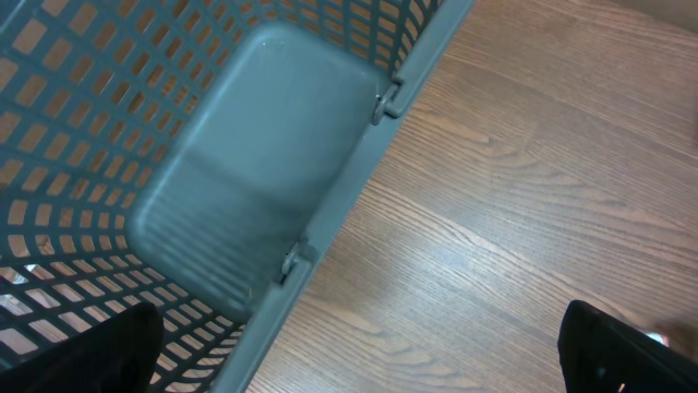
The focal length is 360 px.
Exercise: find the lateral displacement from the fingertips to the basket at x=202, y=114. I need it in centimetres. A rough figure will do. Left: 20 cm
What is the remaining forward travel for the fingers to reach the basket at x=202, y=114? I need it in centimetres. A rough figure will do. 40 cm
